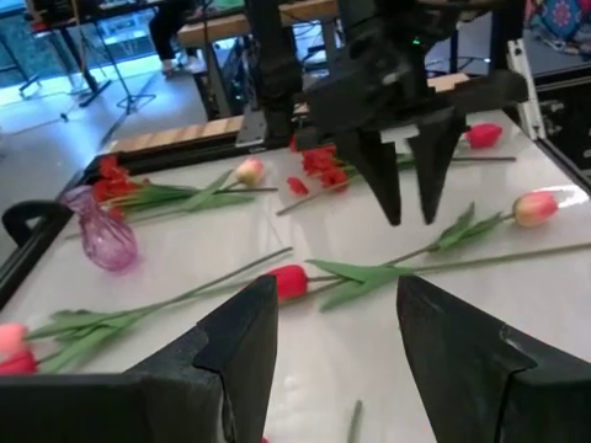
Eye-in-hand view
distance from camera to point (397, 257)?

43.2 centimeters.

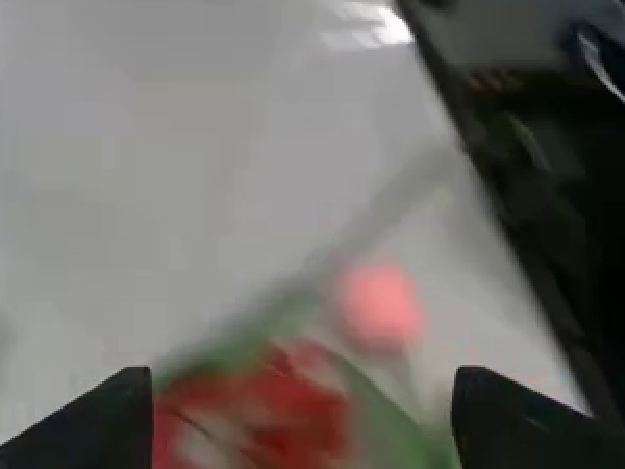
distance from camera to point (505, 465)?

9.0 centimeters.

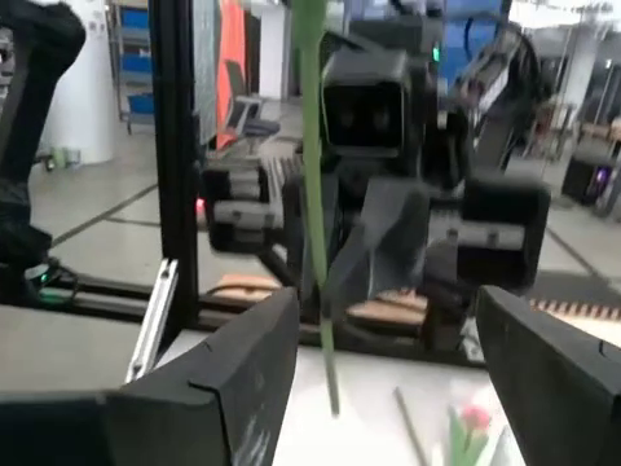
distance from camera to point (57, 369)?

162.8 centimeters.

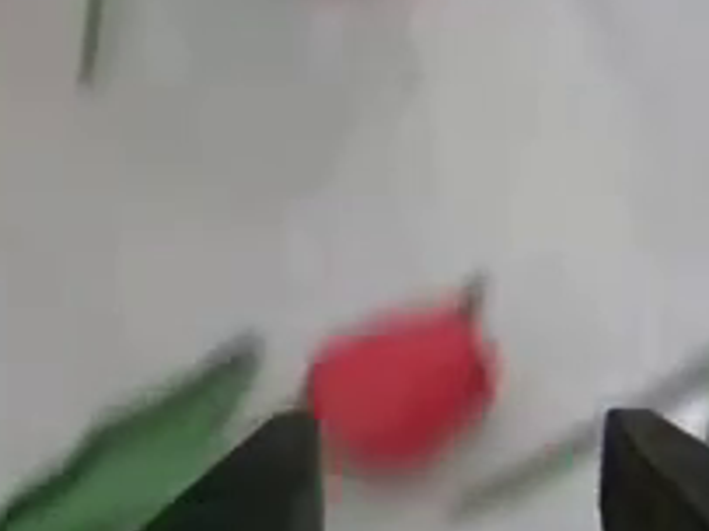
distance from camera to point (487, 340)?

29.5 centimeters.

